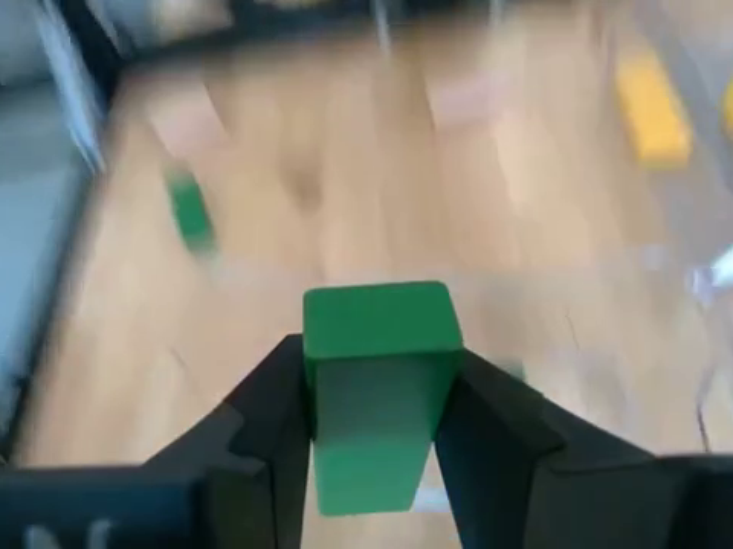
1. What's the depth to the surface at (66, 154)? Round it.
It's about 54 cm away.
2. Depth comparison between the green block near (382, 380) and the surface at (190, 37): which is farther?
The surface at (190, 37) is more distant.
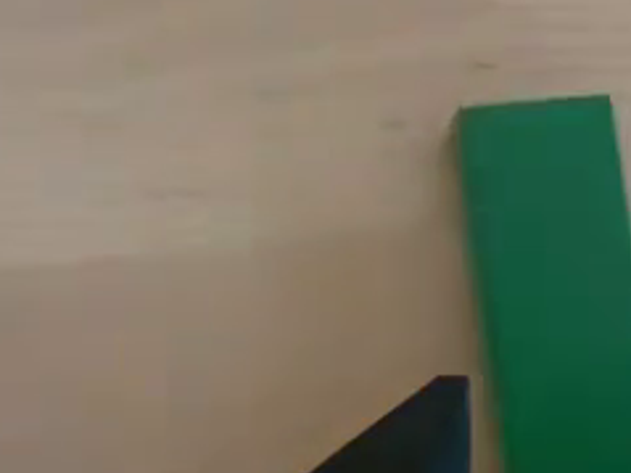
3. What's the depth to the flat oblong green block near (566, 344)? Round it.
It's about 11 cm away.
